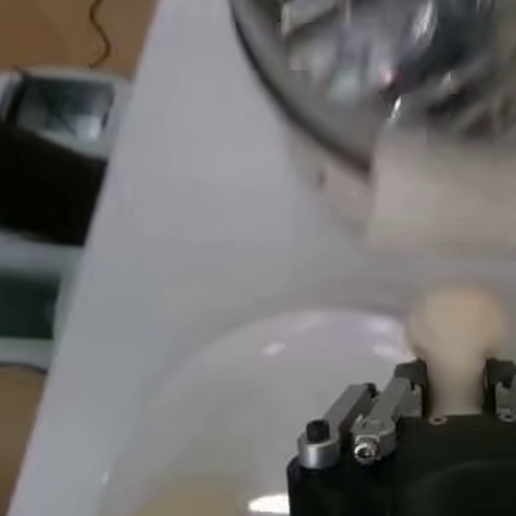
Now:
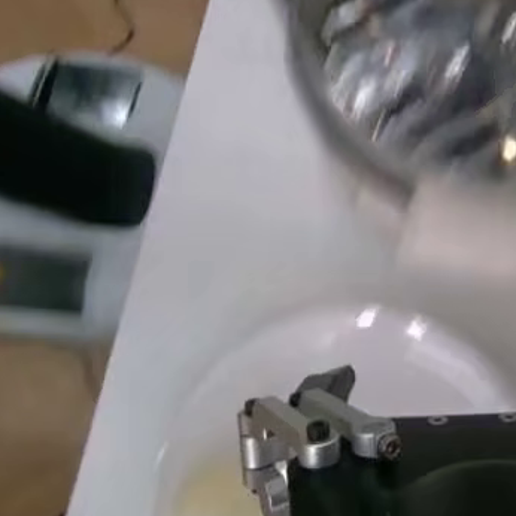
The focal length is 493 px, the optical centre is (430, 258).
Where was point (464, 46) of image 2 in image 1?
[430, 2]
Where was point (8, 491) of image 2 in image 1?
out of view
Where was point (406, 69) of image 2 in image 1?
[368, 31]
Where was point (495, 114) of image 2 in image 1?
[471, 74]
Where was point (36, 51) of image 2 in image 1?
[9, 72]
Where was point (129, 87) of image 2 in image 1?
[102, 103]
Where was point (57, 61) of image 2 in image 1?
[26, 76]
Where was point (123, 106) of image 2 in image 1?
[96, 123]
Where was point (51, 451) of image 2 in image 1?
hidden
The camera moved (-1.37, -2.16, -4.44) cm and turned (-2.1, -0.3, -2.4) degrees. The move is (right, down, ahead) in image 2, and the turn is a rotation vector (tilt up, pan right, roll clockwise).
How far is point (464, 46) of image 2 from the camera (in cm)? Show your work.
Match in image 1: (430, 2)
Lens distortion: small
Without the rotation = (430, 2) rotated by (2.1, 0.3, 2.4) degrees = (444, -21)
Shift in y = -21 − 46 = -67 px
Pixels from centre = -21 − 258 = -279 px
Depth = (focal length × move down − pixels from centre × move ahead) ÷ shift = (493 × (-2.16) − (-279) × (-4.44)) ÷ (-67) = (-1064.88 − 1238.76) ÷ (-67) = -2303.64 ÷ (-67) = 34.4 cm
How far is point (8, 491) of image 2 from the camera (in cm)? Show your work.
Match in image 1: out of view, so can't triangulate
Depth by eye ≈ 101.6 cm
